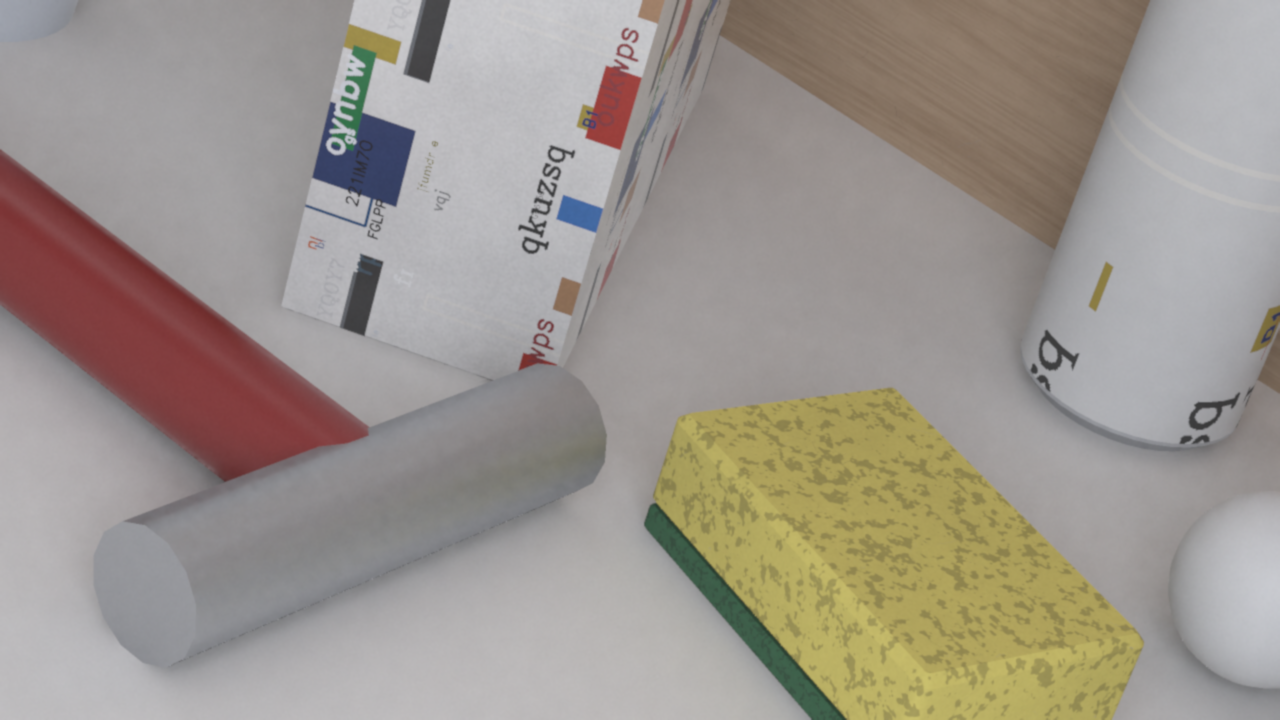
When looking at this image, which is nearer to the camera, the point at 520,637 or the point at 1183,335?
the point at 520,637

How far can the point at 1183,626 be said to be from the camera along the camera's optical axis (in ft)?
2.132

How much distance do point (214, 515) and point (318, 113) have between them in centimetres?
20.9

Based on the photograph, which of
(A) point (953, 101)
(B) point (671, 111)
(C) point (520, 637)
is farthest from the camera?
(A) point (953, 101)

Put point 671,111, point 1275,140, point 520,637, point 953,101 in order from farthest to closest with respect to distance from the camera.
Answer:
point 953,101 → point 671,111 → point 1275,140 → point 520,637

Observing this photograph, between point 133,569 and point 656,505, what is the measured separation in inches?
4.80

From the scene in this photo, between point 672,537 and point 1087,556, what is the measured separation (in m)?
0.099

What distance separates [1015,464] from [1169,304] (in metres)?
0.048

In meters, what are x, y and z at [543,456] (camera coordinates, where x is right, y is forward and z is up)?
(-0.019, 0.627, -0.019)

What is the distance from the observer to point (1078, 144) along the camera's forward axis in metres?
0.790

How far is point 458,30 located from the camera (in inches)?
25.41

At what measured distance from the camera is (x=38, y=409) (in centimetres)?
63.1

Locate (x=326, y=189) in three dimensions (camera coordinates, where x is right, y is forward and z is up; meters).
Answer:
(-0.065, 0.669, 0.035)

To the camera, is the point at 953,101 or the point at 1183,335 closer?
the point at 1183,335

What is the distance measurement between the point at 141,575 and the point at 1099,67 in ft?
1.016

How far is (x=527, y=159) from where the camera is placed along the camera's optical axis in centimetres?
65.6

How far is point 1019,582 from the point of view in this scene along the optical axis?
617mm

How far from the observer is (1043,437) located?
28.47 inches

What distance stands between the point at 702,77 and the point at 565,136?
0.162 metres

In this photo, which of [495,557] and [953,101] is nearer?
[495,557]

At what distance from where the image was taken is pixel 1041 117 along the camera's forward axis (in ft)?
2.607

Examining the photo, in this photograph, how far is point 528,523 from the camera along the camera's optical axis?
0.642 m

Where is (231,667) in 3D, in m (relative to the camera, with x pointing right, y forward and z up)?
(-0.073, 0.580, -0.055)
